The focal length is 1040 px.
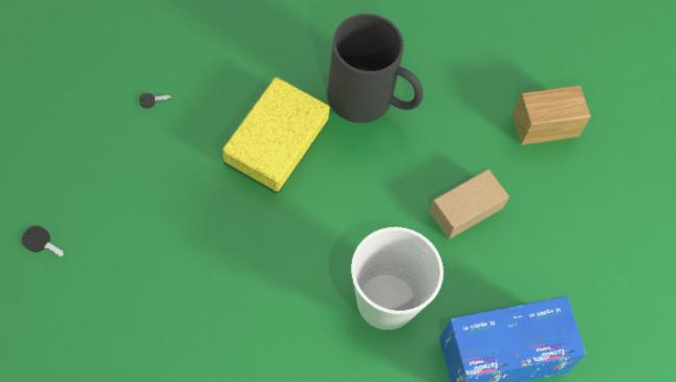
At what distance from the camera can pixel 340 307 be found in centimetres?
111.9

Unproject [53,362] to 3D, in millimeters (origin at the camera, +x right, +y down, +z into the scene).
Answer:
(-292, 177, 1074)

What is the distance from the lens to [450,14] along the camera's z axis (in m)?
1.289

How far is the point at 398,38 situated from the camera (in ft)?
3.746

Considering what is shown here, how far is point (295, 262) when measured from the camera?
1.137 m

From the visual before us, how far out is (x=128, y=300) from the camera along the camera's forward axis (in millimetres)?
1107

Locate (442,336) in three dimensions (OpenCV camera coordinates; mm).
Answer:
(110, 153, 1093)

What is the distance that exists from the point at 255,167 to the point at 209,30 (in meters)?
0.212

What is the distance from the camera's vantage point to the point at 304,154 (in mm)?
1188

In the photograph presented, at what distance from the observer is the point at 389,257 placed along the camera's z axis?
1.103 m

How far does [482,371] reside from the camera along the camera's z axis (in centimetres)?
102.6

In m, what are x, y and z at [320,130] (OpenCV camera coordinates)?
(-0.021, -0.070, 1.197)

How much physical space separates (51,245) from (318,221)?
29.0cm

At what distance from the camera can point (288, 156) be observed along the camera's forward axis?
115.1 cm
